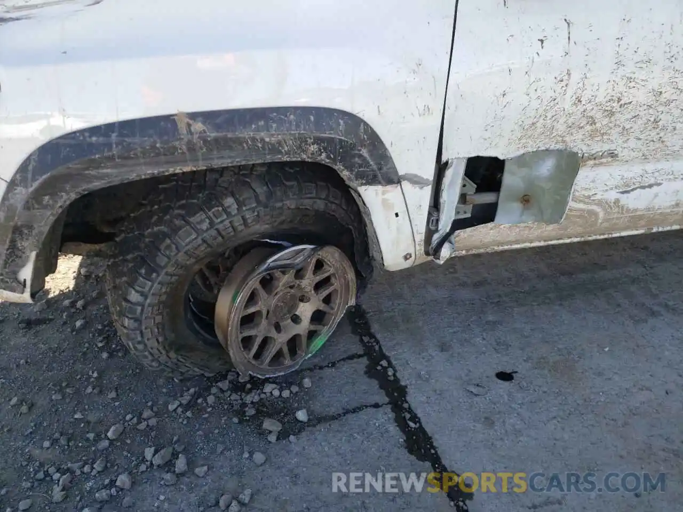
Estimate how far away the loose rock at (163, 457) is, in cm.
208.8
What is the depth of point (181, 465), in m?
2.057
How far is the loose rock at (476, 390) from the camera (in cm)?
238.3
